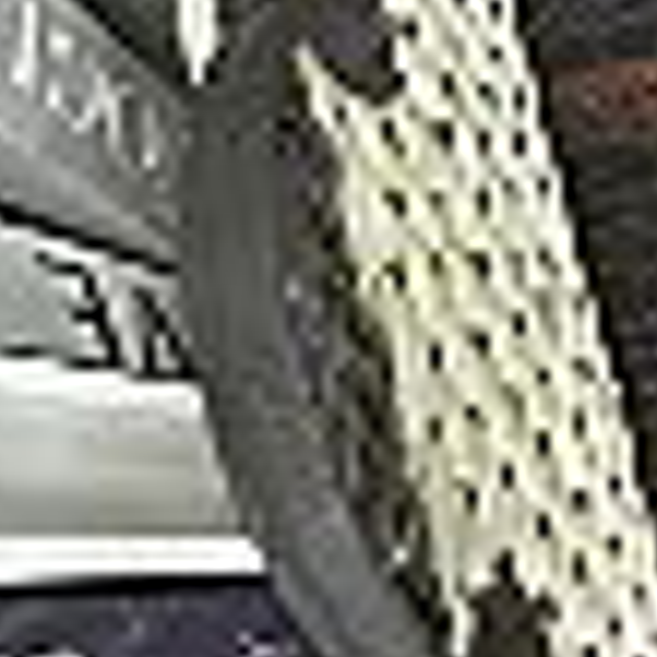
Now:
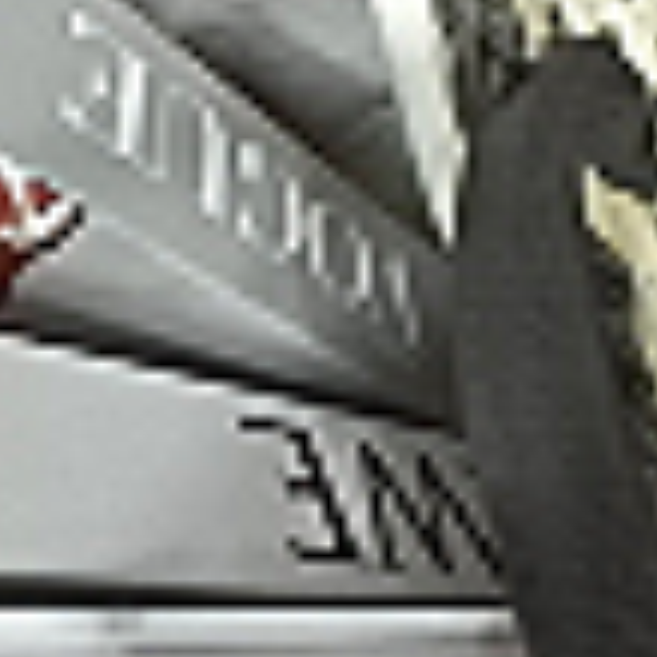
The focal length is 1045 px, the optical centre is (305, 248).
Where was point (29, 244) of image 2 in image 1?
out of view
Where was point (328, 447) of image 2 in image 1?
[110, 287]
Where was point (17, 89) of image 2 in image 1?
out of view
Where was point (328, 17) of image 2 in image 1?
out of view
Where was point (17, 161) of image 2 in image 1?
out of view
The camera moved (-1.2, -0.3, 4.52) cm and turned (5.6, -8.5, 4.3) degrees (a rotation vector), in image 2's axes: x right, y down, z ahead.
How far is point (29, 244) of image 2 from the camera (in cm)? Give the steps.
In image 1: out of view, so can't triangulate
Depth ≈ 17.3 cm
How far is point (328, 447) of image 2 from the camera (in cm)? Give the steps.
In image 1: (110, 287)
Lens distortion: small
Without the rotation = (110, 287) rotated by (-5.6, 8.5, -4.3) degrees = (273, 397)
Disparity in x = 273 - 328 = -55 px
Pixels from centre = 273 - 305 = -32 px
Depth = (focal length · move right - pixels from centre · move ahead) / disparity = (1045 · (-1.2) - (-32) · 4.52) / (-55) = (-1254 - (-144.64)) / (-55) = -1109.36 / (-55) = 20.2 cm
